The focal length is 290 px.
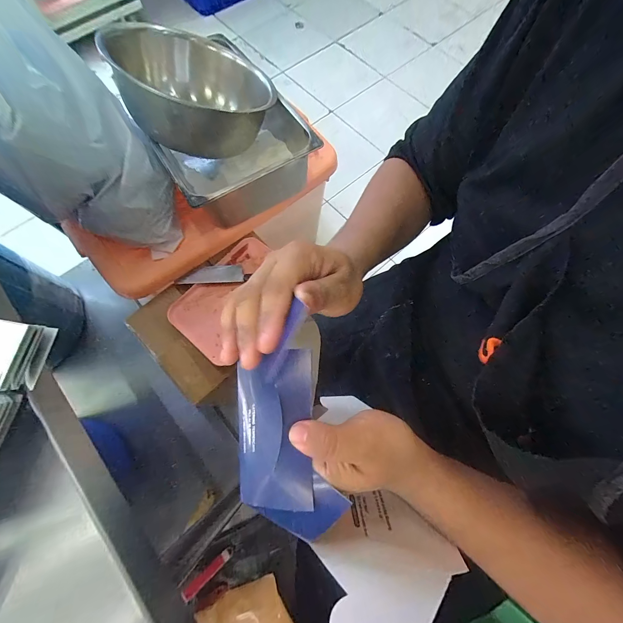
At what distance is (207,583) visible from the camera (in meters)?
0.72

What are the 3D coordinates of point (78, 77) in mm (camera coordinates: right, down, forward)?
(-406, -407, 501)

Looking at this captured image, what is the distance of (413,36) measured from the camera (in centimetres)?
179.5

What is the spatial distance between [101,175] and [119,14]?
185.7cm

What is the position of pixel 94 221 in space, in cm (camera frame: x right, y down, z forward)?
(-50.8, -21.3, 67.6)

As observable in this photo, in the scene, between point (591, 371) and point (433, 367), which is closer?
point (591, 371)

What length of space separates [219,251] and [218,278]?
76 mm

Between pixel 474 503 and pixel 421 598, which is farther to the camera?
pixel 474 503

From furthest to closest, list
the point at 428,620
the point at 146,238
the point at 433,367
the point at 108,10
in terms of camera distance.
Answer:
the point at 108,10, the point at 146,238, the point at 433,367, the point at 428,620

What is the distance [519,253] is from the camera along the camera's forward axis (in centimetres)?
19.4

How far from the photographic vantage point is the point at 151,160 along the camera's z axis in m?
0.67

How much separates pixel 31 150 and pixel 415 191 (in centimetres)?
64.2

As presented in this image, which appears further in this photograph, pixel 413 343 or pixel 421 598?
pixel 413 343

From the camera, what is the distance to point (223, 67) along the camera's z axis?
0.71 metres

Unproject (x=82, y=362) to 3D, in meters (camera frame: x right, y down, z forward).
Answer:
(-0.746, 0.166, 0.943)

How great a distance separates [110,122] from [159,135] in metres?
0.09

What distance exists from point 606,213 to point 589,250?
2.1 centimetres

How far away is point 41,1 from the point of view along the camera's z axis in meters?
1.60

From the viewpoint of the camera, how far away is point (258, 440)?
19.8cm

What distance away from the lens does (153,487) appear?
2.556 ft

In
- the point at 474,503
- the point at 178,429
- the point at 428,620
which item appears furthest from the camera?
the point at 178,429

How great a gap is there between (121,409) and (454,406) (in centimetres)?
98.8

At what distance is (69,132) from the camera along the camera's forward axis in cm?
51.8
